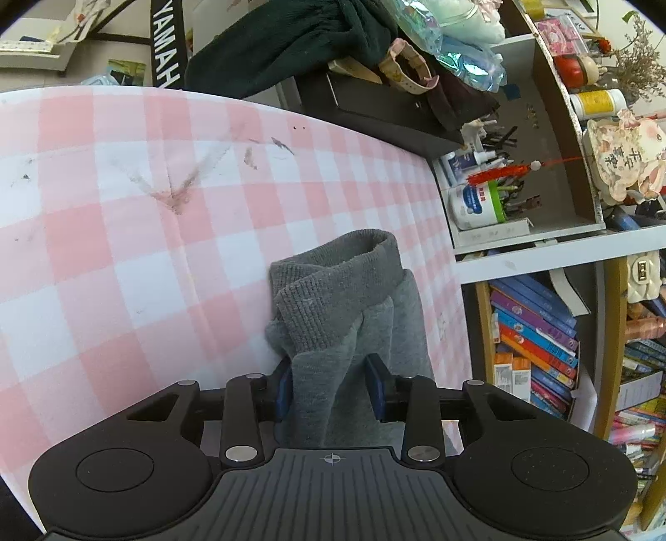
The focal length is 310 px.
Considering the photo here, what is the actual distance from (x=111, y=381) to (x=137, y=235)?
58mm

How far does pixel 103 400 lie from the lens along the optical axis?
0.085m

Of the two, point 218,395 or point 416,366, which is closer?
point 218,395

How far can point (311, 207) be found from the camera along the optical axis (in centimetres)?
20.3

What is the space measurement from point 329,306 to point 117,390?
0.321ft

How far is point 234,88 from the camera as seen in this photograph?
0.258 meters

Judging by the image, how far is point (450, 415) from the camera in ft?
0.300

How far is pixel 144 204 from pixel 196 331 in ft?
0.193

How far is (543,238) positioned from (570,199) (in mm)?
258

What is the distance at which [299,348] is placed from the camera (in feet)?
0.447

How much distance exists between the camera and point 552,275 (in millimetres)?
465

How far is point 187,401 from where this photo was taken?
7.9cm

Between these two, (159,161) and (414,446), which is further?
(159,161)

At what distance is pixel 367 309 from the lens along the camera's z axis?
15.5 cm

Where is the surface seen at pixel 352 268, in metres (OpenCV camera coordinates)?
(0.009, -0.010, 0.155)

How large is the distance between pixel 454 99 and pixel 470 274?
0.295m

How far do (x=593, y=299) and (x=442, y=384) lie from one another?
46.9cm

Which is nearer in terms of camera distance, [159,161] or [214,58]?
[159,161]

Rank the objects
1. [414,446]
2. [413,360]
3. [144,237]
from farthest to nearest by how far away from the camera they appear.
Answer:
[413,360], [144,237], [414,446]

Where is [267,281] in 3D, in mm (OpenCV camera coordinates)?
(-35, -4, 163)

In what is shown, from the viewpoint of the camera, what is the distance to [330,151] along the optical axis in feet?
0.760

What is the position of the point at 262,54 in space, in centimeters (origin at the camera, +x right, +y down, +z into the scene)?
(-6.9, -22.7, 23.5)

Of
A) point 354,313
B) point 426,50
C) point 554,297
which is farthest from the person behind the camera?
point 554,297
